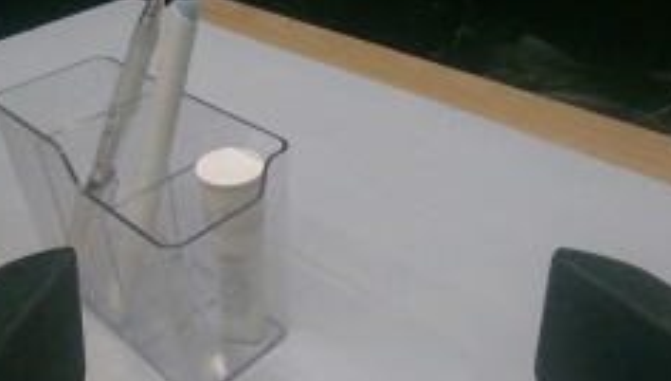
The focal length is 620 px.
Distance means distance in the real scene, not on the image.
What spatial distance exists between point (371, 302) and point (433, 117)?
0.197 m

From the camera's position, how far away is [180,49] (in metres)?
0.250

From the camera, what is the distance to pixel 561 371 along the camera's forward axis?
3.53 inches

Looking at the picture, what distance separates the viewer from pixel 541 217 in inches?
14.69

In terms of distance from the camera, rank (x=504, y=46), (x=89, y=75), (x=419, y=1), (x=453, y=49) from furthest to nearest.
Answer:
(x=504, y=46) > (x=453, y=49) > (x=419, y=1) > (x=89, y=75)

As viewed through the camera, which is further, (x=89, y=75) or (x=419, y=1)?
(x=419, y=1)

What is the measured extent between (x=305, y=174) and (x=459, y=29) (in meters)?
1.787

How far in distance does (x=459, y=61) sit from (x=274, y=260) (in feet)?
6.304

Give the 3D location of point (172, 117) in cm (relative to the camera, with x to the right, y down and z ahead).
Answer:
(-7.0, -3.1, 26.0)

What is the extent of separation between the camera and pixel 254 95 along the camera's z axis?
488 millimetres

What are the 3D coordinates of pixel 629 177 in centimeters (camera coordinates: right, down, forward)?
(17.7, -0.6, 40.8)

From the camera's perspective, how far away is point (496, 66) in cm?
218.2

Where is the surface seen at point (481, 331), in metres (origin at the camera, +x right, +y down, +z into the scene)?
(0.067, 0.066, 0.297)

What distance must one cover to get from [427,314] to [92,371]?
0.525ft

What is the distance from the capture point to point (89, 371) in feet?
0.854

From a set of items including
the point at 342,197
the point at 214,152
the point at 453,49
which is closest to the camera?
the point at 214,152

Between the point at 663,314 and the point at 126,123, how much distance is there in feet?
0.769

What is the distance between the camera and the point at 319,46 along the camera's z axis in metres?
0.615

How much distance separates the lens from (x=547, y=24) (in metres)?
2.036

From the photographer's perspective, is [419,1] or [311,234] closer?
[311,234]

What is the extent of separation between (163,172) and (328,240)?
0.359 ft

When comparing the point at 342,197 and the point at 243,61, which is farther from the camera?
the point at 243,61

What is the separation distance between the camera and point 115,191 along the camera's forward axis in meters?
0.275
